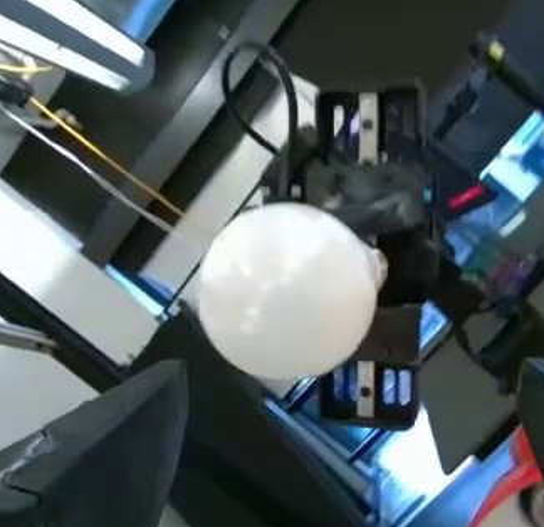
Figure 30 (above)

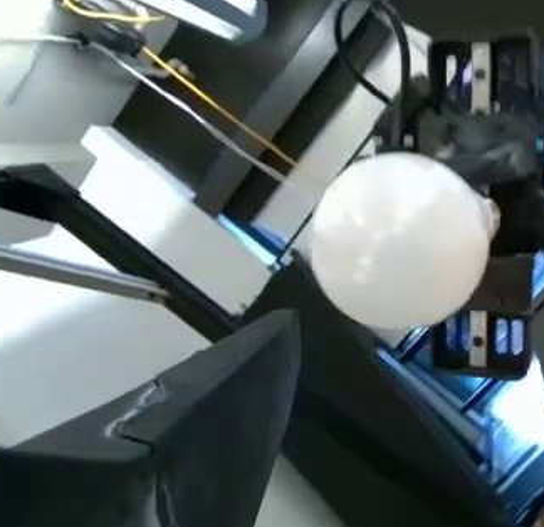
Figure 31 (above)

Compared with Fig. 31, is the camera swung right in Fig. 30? yes
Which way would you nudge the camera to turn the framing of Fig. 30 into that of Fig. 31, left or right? left
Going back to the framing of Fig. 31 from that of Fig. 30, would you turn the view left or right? left
